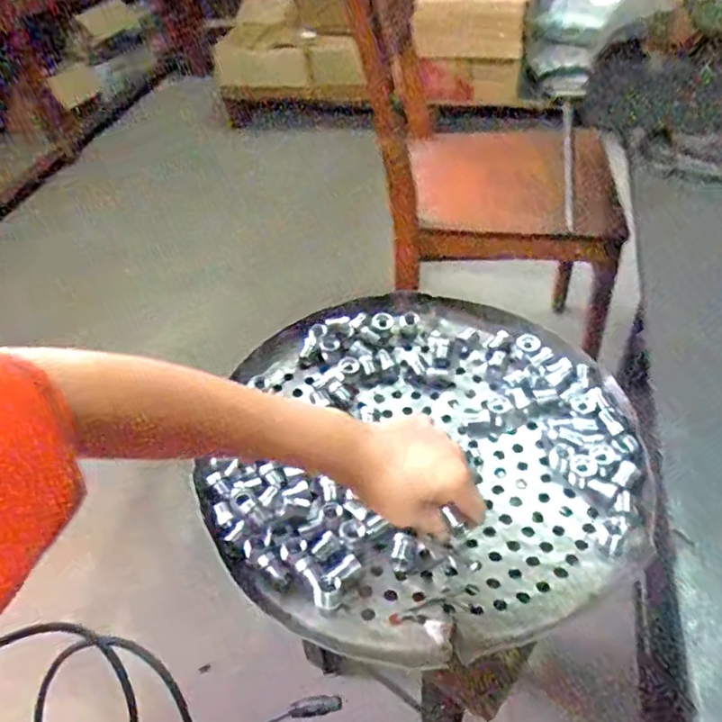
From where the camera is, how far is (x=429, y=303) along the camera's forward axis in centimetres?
67.7

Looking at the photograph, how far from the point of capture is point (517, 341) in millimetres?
639

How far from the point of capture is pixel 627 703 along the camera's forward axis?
0.73m

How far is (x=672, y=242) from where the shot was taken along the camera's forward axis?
92.5cm

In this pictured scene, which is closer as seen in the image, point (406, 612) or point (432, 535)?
point (406, 612)

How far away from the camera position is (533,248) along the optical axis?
1.04 m

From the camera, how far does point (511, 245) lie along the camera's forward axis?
104.5 centimetres

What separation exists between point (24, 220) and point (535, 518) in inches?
17.24

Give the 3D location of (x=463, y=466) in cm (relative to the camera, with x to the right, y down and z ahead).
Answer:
(7.2, 7.5, 43.4)

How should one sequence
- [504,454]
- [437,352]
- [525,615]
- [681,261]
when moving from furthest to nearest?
[681,261] > [437,352] > [504,454] > [525,615]

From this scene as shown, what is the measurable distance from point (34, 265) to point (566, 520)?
455 mm

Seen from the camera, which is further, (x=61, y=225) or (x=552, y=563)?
(x=552, y=563)

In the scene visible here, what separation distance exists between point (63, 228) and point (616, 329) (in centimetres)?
87.7

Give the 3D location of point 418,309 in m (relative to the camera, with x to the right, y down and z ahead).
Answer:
(0.063, -0.057, 0.676)

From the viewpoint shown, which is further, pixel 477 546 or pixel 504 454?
pixel 504 454

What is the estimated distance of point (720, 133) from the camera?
0.83 meters

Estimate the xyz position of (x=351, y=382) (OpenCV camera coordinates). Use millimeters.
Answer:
(-10, 21, 623)

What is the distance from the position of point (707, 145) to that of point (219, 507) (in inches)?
31.40

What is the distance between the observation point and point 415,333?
0.68 m

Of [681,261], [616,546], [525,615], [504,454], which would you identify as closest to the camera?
[525,615]

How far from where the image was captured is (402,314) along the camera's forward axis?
26.51 inches

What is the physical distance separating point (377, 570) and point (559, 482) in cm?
18.4

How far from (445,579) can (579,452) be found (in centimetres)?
16.7
